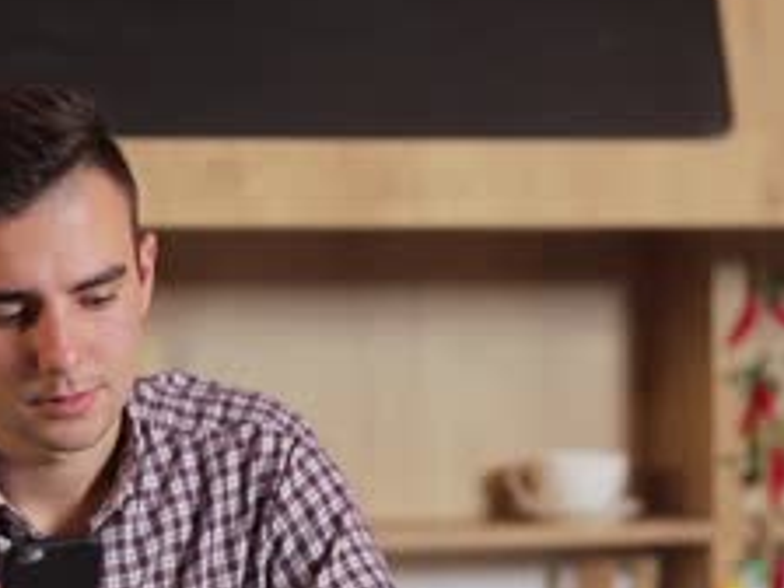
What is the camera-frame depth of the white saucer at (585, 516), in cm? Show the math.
Edge pixels: (536, 519), (639, 499)
True size across the view ≈ 13.4 cm
Size in the image = √((639 − 536)² + (519 − 499)²) = 105 px
Focal length ≈ 2750 px
Depth = focal length × true size ÷ size in the image = 2750 × 13.4 ÷ 105 = 351.0 cm
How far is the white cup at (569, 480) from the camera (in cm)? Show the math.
Edge pixels: (504, 484), (630, 484)
True size across the view ≈ 16.1 cm
Size in the image = 630 − 504 = 126 px
Depth = focal length × true size ÷ size in the image = 2750 × 16.1 ÷ 126 = 351.4 cm
